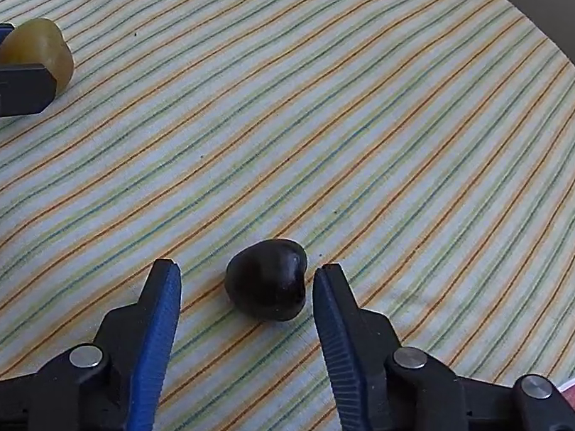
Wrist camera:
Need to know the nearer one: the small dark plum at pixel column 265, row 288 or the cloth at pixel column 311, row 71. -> I'd say the small dark plum.
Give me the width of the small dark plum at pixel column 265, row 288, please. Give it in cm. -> About 2.4 centimeters, judging by the image.
